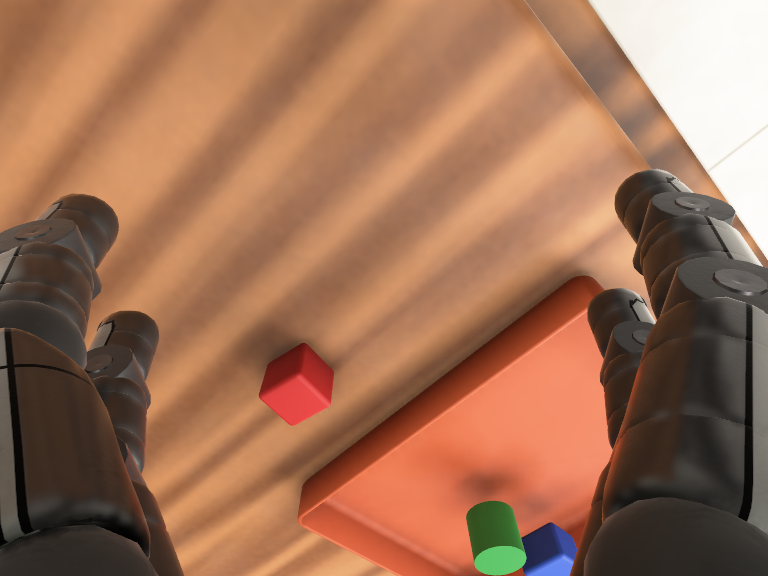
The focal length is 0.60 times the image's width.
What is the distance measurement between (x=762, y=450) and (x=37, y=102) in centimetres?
28.4

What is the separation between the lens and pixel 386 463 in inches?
13.75

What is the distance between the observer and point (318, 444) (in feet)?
1.122

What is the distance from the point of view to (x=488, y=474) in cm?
35.8

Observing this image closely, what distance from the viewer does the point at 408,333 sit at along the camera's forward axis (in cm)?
29.3

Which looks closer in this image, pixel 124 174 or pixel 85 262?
pixel 85 262

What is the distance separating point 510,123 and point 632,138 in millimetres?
94

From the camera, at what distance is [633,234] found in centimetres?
11.4

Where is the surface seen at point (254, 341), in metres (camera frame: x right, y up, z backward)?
(-0.081, -0.033, -0.294)

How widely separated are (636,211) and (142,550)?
0.379 ft

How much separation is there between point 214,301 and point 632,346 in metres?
0.228

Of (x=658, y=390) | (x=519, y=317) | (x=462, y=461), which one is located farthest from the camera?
(x=462, y=461)

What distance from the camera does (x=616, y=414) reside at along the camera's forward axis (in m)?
0.107

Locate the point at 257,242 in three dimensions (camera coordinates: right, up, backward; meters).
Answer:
(-0.070, 0.025, -0.260)

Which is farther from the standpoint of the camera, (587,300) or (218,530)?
(218,530)

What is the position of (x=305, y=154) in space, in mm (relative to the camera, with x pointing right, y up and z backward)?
(-39, 67, -236)

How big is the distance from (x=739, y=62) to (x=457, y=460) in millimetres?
1023

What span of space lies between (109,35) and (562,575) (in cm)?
41.6

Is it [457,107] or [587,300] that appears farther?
[587,300]

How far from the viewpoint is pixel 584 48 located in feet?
0.821

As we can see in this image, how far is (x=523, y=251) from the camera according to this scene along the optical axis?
266 mm

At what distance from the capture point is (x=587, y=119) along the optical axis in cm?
23.1

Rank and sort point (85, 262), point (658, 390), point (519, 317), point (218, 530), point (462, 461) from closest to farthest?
point (658, 390), point (85, 262), point (519, 317), point (462, 461), point (218, 530)
